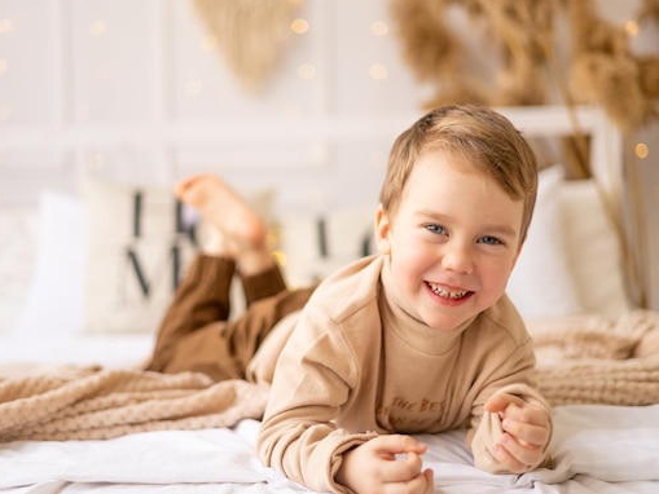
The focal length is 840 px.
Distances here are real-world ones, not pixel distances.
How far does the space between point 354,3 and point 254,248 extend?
1.42 m

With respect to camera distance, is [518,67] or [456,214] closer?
[456,214]

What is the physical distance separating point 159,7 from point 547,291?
5.34 ft

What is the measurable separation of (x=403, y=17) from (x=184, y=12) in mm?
736

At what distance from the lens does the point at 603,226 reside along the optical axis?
2240 millimetres

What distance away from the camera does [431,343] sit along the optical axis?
1008mm

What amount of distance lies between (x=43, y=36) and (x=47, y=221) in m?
0.90

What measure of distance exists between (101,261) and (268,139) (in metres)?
0.73

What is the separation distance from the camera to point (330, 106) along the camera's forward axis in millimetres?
2832

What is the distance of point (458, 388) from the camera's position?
1.05m

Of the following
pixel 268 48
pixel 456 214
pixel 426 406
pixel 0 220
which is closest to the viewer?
pixel 456 214

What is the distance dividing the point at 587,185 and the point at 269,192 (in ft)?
2.90

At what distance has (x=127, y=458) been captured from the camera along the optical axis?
94 cm

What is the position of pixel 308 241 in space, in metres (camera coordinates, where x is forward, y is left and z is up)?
(2.22, 0.05, 0.02)

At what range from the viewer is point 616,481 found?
93cm

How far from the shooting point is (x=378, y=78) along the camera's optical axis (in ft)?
9.24

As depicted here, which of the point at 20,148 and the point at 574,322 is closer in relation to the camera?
the point at 574,322

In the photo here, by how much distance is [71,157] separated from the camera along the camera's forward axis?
2865 millimetres

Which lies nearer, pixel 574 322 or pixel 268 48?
pixel 574 322

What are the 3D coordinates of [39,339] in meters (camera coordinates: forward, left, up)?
(1.96, 0.68, -0.22)

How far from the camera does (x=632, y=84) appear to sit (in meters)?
2.38

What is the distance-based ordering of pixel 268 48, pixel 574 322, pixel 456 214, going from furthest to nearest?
pixel 268 48, pixel 574 322, pixel 456 214

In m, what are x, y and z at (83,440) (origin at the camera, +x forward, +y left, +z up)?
(1.08, 0.32, -0.25)
